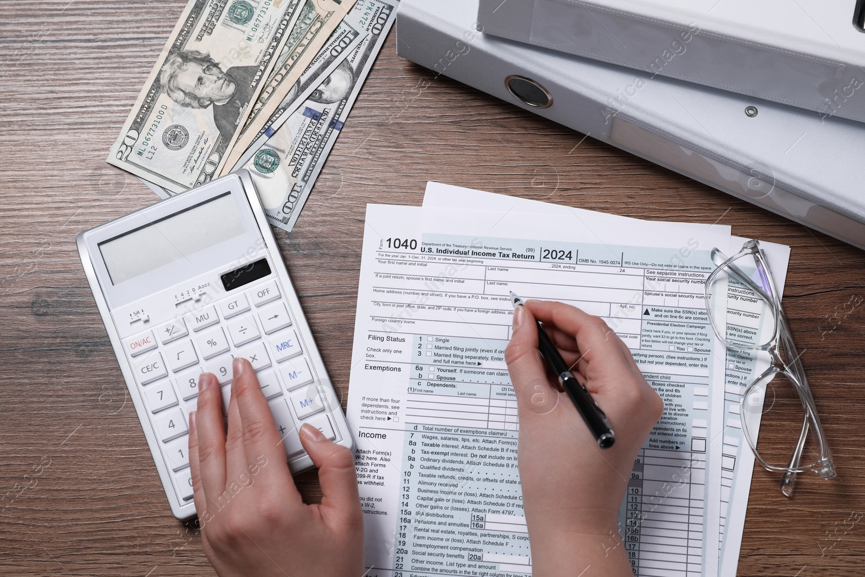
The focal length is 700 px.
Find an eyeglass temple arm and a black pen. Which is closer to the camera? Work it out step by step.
Eyeglass temple arm: at (804, 380), depth ≈ 41.2 cm
Black pen: at (573, 388), depth ≈ 36.6 cm
Depths: 36.6 < 41.2
Answer: black pen
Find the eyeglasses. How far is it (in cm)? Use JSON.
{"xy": [782, 372], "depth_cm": 41.2}
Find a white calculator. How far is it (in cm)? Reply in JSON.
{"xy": [205, 321], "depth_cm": 40.7}
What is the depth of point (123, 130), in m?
0.438
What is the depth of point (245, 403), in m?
0.390
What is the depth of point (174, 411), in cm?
40.5
